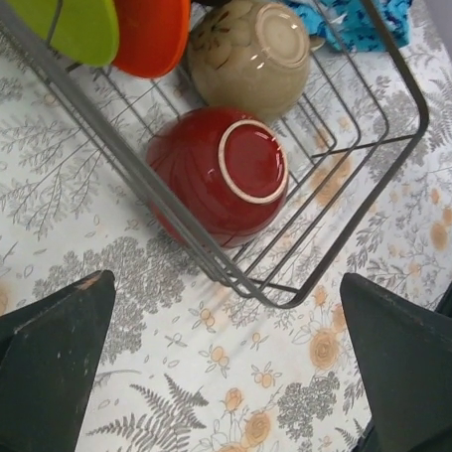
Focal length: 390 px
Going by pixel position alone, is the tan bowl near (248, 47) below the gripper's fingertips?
No.
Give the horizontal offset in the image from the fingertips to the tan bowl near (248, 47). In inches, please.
0.5 inches right.
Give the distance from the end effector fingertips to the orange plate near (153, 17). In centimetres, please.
16.7 centimetres.
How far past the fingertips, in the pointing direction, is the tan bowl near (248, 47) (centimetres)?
21.1 centimetres.
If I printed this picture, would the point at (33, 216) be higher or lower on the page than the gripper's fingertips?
Higher.
